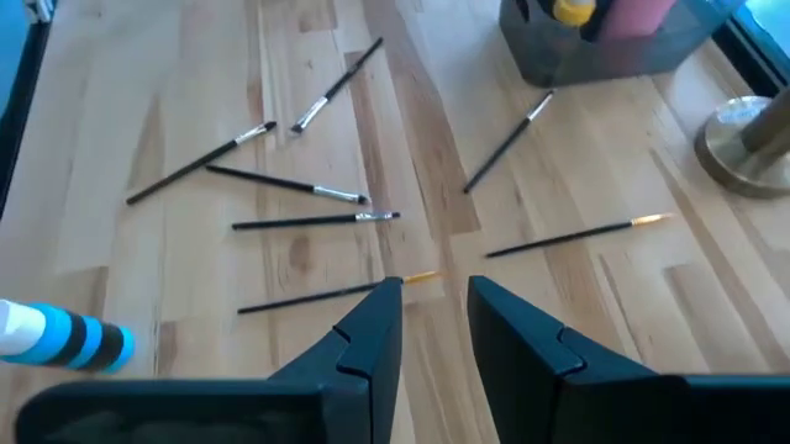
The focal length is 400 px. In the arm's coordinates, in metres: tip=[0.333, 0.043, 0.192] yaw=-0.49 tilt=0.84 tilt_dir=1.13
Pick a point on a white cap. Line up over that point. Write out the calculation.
White cap: pixel (22, 321)
Where the gripper would land: (432, 377)
Offset right in the picture ≈ -0.221 m
Offset up in the picture ≈ 0.017 m
Picture right, in the arm's axes = (cos(yaw), sin(yaw)) = (cos(-0.49), sin(-0.49)) = (0.882, -0.471)
Picture up, in the arm's axes = (-sin(yaw), cos(yaw)) = (0.471, 0.882)
Move = offset right × picture right + offset up × picture up = -0.221 × (0.882, -0.471) + 0.017 × (0.471, 0.882) = (-0.187, 0.119) m
Goal = tip + move = (0.333, 0.043) + (-0.187, 0.119) = (0.146, 0.162) m
Distance to move = √((-0.187)² + 0.119²) = 0.222 m
Lined up before the move (within 0.02 m)? 0.222 ≥ 0.02, so no
